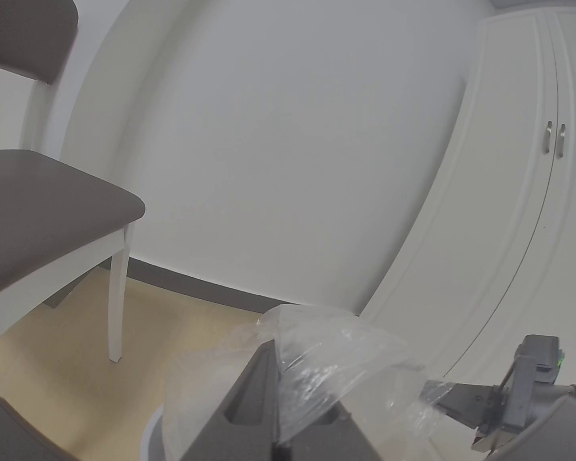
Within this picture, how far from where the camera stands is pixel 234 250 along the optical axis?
2.527ft

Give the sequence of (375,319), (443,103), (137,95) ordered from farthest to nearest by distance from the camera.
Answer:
(443,103) → (375,319) → (137,95)

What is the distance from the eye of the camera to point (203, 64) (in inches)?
21.01

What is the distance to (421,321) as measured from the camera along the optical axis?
0.55 metres

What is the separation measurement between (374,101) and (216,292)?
1017 millimetres

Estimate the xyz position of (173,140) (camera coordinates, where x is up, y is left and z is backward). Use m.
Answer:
(0.298, 0.372, -0.590)

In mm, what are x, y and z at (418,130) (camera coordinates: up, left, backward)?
(469, -612, -818)

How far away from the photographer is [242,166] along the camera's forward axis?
2.235 ft

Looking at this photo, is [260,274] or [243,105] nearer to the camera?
[243,105]

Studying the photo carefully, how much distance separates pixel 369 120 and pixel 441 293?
0.68 meters

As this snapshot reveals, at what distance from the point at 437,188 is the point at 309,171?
0.48 metres

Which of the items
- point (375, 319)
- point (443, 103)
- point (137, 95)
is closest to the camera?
point (137, 95)

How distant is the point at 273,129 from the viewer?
669mm

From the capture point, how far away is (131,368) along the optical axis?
0.38 meters

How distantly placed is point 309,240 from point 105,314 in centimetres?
78.7

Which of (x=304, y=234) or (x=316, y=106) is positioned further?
(x=304, y=234)

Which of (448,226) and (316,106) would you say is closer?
(448,226)

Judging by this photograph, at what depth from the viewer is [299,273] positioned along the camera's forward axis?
88.5 centimetres

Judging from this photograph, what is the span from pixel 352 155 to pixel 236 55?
1.831 feet

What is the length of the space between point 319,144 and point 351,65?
34.9 cm

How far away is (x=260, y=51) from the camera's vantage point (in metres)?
0.57

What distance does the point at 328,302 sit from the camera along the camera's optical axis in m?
0.99

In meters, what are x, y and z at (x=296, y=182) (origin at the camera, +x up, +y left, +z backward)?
(0.179, -0.033, -0.753)
